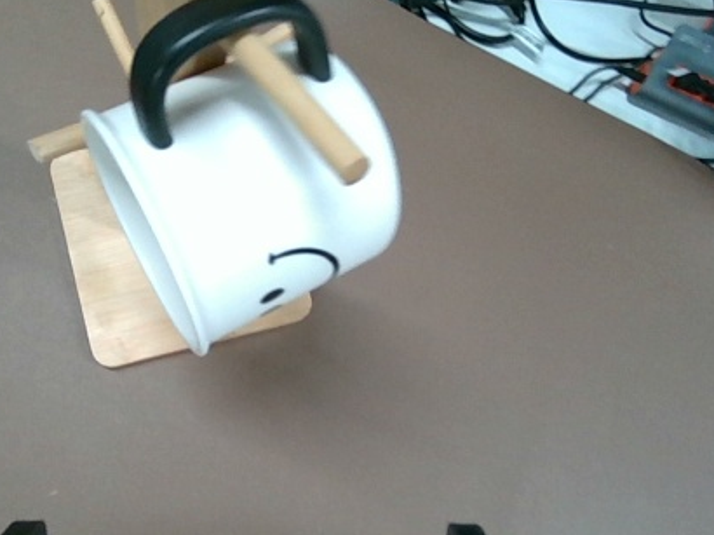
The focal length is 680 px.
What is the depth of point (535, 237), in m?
0.549
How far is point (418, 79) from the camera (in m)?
0.559
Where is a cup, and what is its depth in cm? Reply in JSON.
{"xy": [239, 220], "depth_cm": 21.2}
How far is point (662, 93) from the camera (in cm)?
57.5
